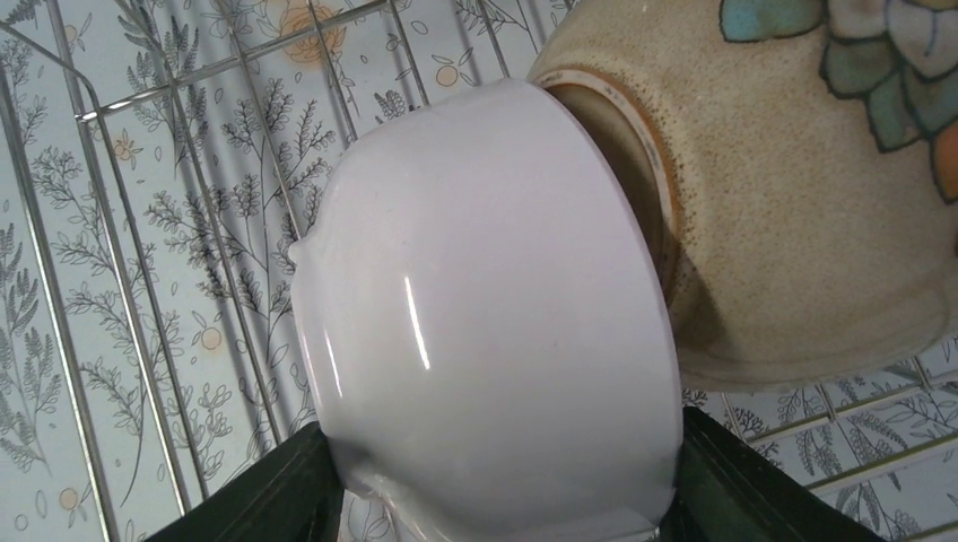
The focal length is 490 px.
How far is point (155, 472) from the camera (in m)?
0.200
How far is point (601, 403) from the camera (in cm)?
7.2
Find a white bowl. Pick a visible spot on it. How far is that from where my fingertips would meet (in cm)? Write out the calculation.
Where the fingertips would meet: at (490, 447), depth: about 9.5 cm
White bowl: at (480, 305), depth: about 7.3 cm
Forward = object depth - fingertip depth = 7.3 - 9.5 = -2.2 cm
Right of the fingertips: about -0.2 cm
Down from the fingertips: about -2.9 cm
Distance = sqrt(forward^2 + right^2 + down^2) = sqrt((-2.2)^2 + (-0.2)^2 + (-2.9)^2) = 3.6 cm
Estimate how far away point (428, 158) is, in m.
0.083
